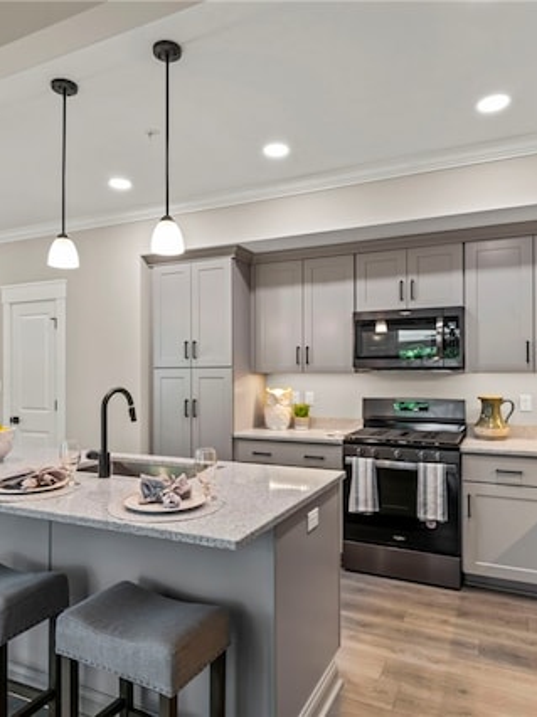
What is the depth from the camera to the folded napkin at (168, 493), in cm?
187.3
